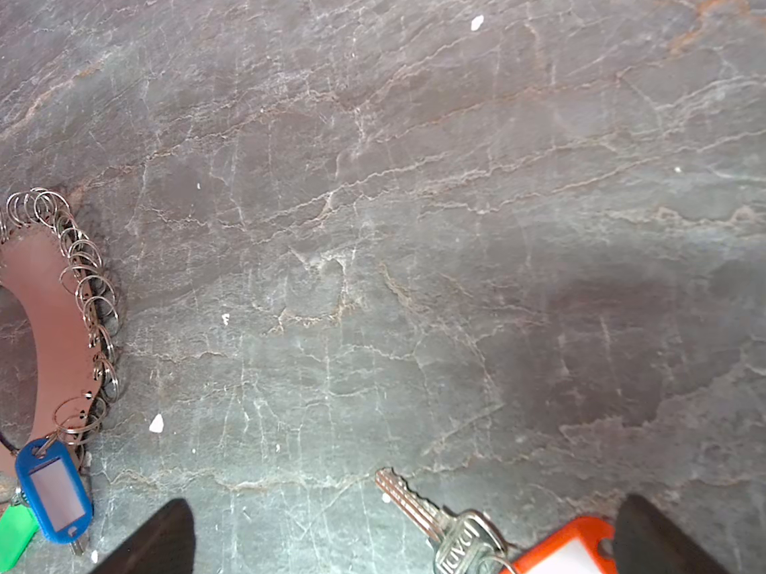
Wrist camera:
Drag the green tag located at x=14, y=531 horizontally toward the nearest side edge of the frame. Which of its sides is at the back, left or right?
right
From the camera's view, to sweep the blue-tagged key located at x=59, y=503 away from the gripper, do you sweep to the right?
no
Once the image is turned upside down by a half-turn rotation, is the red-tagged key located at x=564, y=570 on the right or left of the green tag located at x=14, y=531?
left
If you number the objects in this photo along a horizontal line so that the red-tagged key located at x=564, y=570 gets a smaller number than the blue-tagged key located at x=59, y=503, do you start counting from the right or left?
right
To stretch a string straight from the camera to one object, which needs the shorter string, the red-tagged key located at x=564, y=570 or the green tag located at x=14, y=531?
the red-tagged key
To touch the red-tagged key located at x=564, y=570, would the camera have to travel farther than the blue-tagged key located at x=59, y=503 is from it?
no
